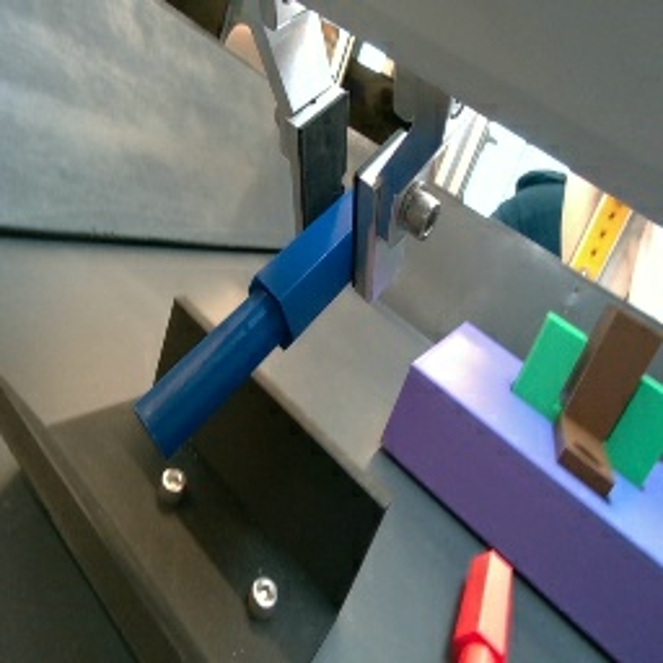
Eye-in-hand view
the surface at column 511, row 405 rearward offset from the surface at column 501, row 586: 10 cm
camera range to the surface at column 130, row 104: 36 cm
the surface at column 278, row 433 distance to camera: 17 cm
